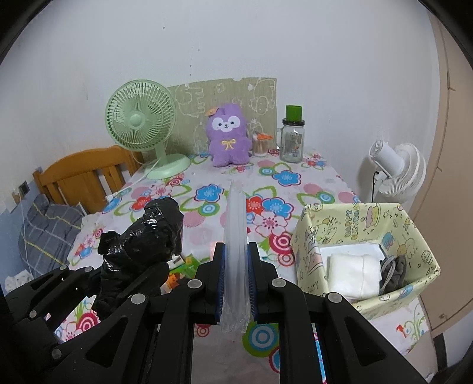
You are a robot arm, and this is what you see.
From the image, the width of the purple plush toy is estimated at 12.3 cm.
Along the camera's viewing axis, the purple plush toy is 54.4 cm out.
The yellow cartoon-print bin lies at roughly 24.0 cm from the camera.
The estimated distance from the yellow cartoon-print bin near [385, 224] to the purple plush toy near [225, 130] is 50.1 cm.
